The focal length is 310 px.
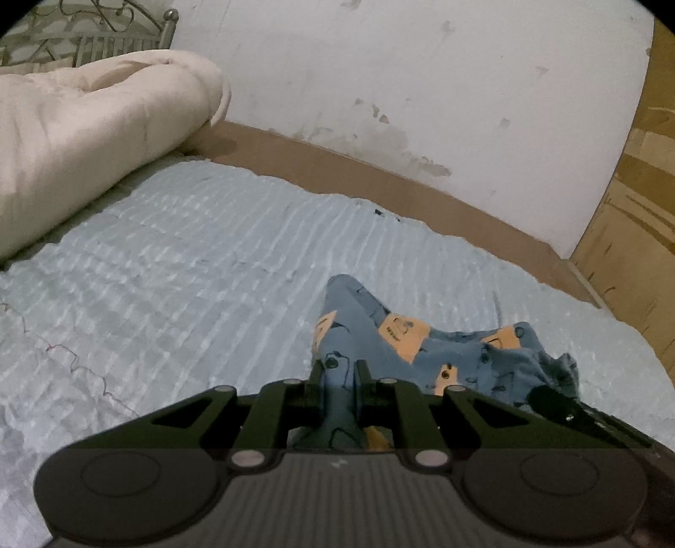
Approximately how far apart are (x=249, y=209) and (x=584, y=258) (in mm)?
1441

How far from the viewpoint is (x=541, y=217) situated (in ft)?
3.954

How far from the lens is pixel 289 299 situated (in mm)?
297

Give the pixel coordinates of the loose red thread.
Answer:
[73, 365]

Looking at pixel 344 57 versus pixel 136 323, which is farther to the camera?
pixel 344 57

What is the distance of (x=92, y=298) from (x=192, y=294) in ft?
0.321

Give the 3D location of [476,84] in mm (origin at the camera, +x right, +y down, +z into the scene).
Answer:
(554, -856, 991)

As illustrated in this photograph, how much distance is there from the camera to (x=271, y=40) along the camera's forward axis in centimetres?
102.9

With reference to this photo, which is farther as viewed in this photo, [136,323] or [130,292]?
[130,292]

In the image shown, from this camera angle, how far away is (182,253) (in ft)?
0.993

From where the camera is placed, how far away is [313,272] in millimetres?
347

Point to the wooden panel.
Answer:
[633, 219]

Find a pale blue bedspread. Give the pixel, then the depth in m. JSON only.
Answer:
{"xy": [190, 261], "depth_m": 0.296}

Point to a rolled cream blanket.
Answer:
(85, 139)

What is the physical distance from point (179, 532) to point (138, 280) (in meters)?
0.273

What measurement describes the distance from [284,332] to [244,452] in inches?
7.79

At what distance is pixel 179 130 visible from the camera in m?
0.497

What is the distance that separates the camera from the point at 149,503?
0.038 metres

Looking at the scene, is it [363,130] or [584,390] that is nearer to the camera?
[584,390]

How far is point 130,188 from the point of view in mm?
383

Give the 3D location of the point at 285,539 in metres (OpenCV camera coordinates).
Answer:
(-0.009, 0.038, 0.037)
